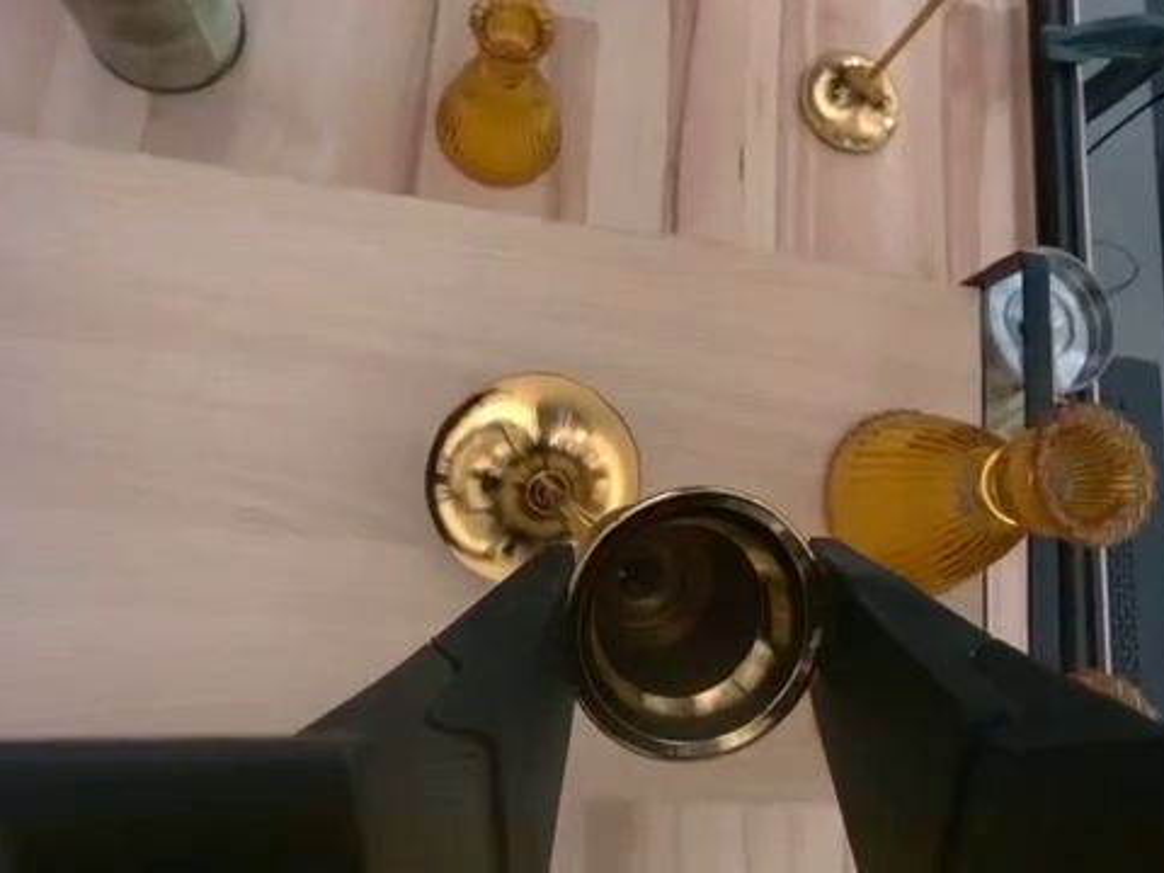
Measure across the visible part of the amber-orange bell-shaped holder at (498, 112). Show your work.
Physical size ≈ 5.8 cm
Edges: (444, 93), (551, 93)
Apparent size = 551 − 444 = 107 px
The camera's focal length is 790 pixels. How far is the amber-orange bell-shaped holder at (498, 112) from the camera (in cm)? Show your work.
Depth = focal length × physical size ÷ apparent size = 790 × 5.8 ÷ 107 = 42.8 cm
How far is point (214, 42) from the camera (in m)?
0.393
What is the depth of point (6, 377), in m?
0.238
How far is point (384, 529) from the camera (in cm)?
25.4
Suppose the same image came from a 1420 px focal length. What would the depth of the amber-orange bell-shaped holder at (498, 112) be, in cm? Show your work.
Depth = focal length × physical size ÷ apparent size = 1420 × 5.8 ÷ 107 = 77.0 cm
